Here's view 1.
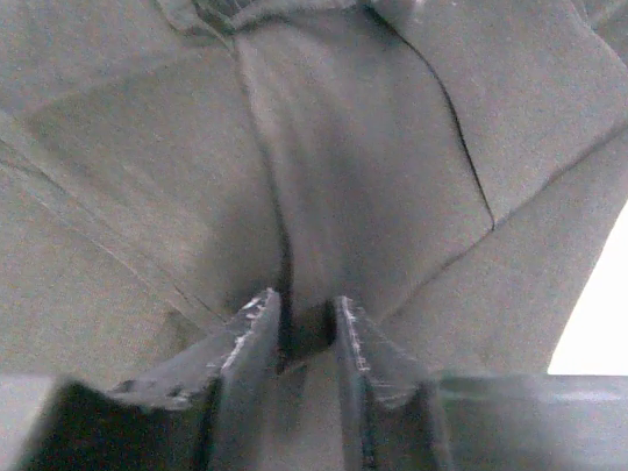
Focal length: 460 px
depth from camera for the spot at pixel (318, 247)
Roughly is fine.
16 centimetres

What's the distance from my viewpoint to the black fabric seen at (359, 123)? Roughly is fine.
17 centimetres

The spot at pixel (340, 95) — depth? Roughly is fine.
17 centimetres

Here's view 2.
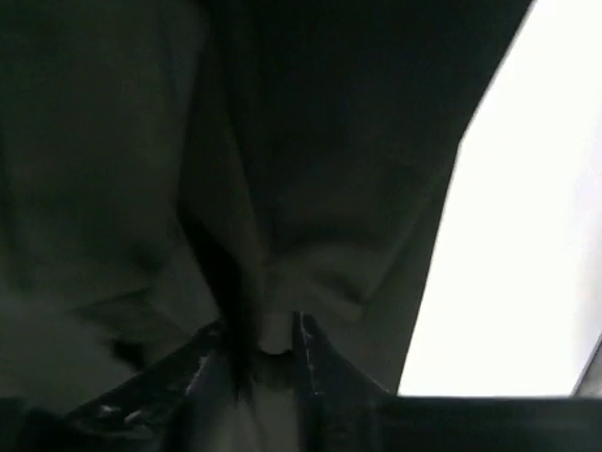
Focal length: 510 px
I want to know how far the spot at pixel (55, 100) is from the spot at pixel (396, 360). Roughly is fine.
22 centimetres

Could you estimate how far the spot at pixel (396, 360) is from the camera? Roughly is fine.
30 centimetres

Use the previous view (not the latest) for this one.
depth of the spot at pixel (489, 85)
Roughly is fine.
18 centimetres

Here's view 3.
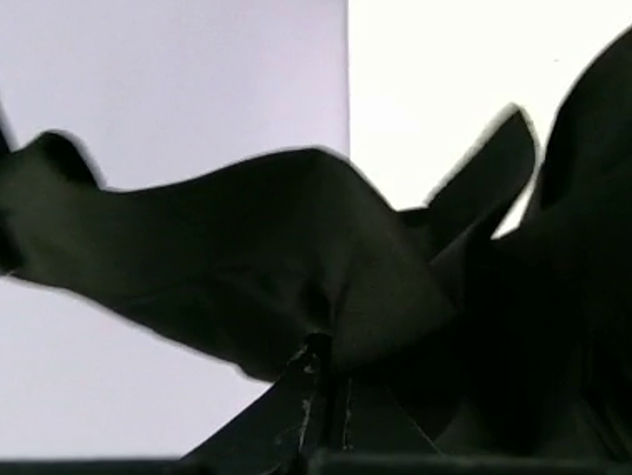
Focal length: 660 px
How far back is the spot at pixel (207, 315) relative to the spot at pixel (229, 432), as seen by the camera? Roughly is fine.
6 centimetres

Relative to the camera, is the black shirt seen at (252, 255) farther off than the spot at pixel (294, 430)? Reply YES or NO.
YES

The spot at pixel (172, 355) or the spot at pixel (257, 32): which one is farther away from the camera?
The spot at pixel (257, 32)

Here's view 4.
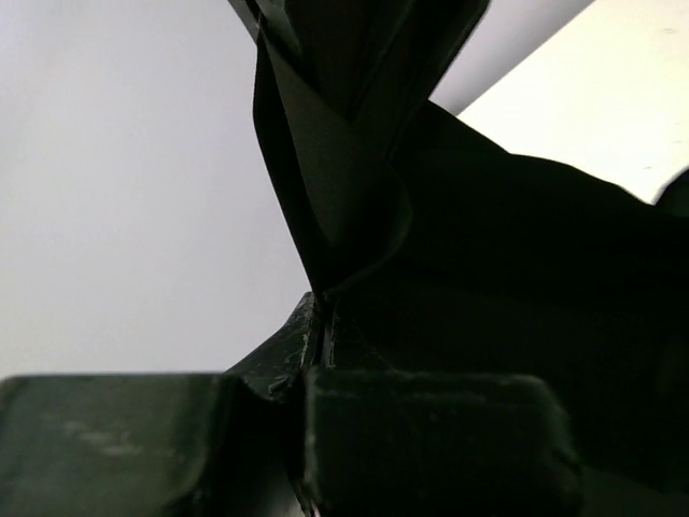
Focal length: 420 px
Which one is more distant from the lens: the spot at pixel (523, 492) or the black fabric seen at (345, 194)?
The black fabric seen at (345, 194)

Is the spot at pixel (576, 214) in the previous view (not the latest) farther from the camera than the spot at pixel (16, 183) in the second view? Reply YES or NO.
YES

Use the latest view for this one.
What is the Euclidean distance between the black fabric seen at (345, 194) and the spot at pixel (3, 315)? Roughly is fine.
46 centimetres

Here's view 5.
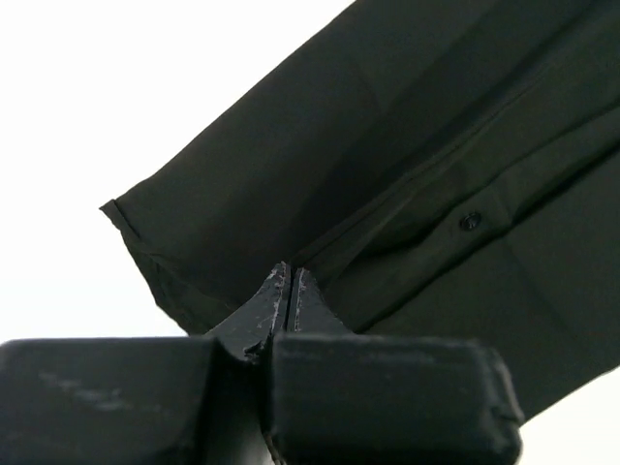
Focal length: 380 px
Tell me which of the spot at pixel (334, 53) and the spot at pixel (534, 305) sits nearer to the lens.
The spot at pixel (334, 53)

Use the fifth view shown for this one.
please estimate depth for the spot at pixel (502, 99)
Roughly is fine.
20 centimetres

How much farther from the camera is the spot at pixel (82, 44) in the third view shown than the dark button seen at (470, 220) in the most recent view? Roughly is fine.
40 centimetres

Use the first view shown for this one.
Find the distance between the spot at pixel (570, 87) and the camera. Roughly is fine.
18 centimetres

